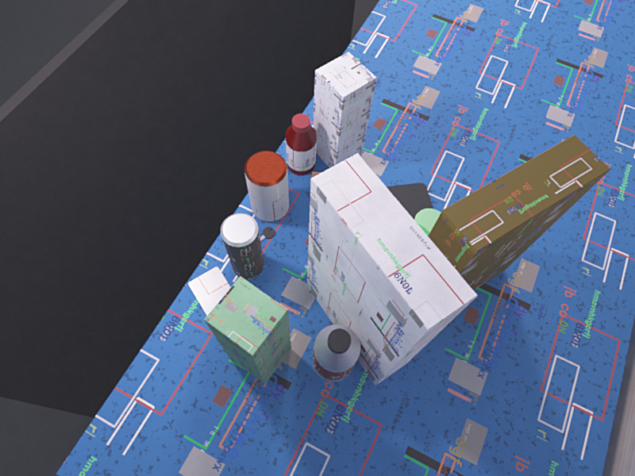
<question>Estimate the camera's range to the box seen at (378, 268). I need it in inches. Roughly is fine.</question>
<answer>17</answer>
<question>Which is farther from the spot the photo was taken from, pixel (12, 307) or the can seen at (243, 245)?</question>
<answer>pixel (12, 307)</answer>
<question>At what distance from the camera does the bottle seen at (301, 145) appear (inches)? Roughly is fine.</question>
<answer>31</answer>
